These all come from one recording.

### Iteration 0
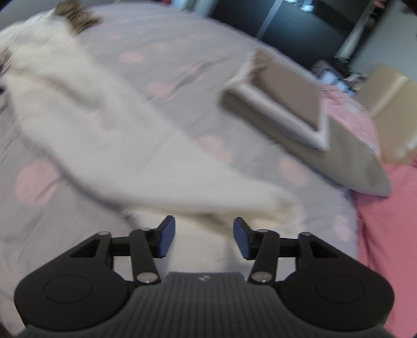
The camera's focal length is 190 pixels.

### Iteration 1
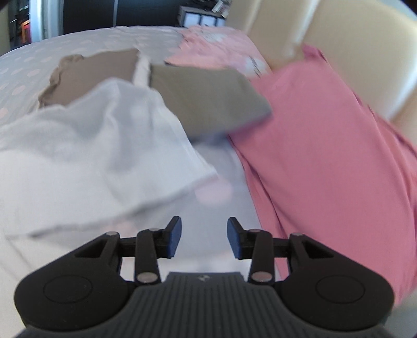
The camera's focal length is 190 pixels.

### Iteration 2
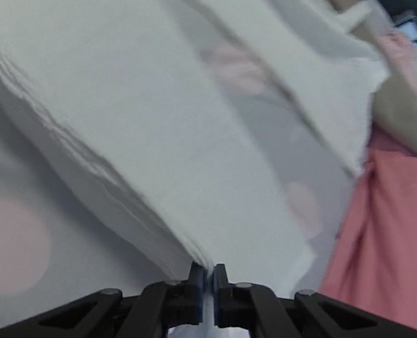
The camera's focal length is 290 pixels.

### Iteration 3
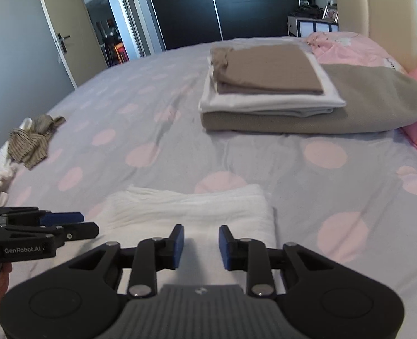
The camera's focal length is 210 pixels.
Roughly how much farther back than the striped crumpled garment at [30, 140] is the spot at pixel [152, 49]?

168 centimeters.

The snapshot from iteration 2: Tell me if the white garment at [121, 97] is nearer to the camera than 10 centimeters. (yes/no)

No.

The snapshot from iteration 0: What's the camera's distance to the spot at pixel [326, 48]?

157 centimeters.

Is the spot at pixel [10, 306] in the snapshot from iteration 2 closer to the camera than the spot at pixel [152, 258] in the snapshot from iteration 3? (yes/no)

No.

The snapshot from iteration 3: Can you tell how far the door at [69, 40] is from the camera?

164 centimeters.

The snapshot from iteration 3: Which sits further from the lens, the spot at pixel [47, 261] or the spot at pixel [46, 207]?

The spot at pixel [46, 207].

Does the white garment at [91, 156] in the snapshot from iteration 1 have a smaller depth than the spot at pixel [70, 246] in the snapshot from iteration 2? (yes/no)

No.

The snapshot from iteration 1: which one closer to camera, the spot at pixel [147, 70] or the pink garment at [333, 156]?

The pink garment at [333, 156].

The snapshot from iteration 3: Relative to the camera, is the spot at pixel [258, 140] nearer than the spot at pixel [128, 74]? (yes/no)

Yes.

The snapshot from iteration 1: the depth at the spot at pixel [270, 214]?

33 centimeters.

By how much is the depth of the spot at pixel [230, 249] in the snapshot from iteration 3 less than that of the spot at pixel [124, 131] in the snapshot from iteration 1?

24 centimeters.

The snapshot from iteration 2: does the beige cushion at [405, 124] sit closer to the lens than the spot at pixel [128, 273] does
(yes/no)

No.

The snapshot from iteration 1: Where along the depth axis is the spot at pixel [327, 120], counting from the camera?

32 centimeters.

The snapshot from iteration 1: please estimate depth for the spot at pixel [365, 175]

24 centimeters.

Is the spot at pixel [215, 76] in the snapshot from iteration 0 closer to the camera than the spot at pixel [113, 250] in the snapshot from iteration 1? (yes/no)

No.

